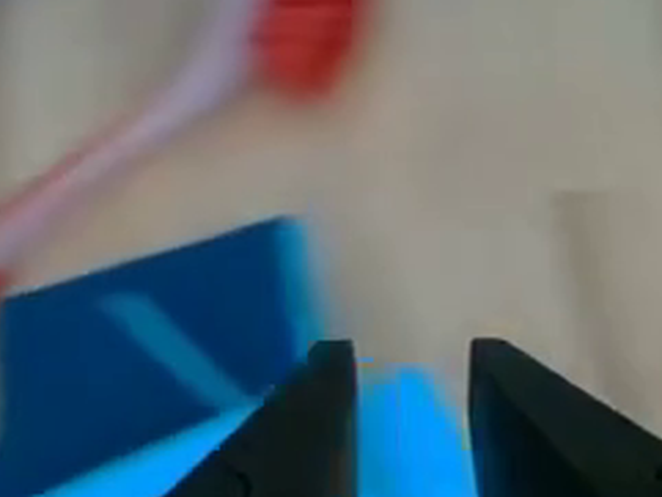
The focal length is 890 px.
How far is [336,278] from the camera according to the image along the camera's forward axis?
276mm

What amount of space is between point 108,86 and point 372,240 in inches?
4.60

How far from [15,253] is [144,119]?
6.4 cm

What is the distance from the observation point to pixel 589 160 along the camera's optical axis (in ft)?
0.89

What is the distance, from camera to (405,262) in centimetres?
27.3

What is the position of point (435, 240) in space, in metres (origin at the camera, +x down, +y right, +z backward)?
(-0.003, 0.032, -0.273)

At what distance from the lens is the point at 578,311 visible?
0.26 metres

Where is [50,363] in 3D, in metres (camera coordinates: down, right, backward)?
(0.035, -0.084, -0.270)

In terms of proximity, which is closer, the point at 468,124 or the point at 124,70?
the point at 468,124

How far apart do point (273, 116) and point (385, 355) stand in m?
0.09

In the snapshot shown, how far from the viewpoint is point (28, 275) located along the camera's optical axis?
0.30 metres

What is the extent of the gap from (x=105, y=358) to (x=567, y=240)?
14.1 cm

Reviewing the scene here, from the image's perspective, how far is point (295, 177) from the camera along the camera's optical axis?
0.29 m

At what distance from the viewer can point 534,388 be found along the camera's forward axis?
9.1 cm

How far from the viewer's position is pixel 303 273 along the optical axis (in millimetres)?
266

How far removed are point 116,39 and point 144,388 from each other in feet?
0.45

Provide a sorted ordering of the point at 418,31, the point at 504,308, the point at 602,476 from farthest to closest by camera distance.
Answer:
the point at 418,31, the point at 504,308, the point at 602,476

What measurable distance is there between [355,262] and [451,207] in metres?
0.03

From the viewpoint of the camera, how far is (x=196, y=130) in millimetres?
307

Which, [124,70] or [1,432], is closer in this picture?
[1,432]

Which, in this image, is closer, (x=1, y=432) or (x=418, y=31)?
(x=1, y=432)

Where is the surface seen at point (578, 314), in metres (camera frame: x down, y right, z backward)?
(0.019, 0.071, -0.255)

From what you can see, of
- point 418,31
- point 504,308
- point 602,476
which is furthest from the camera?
point 418,31
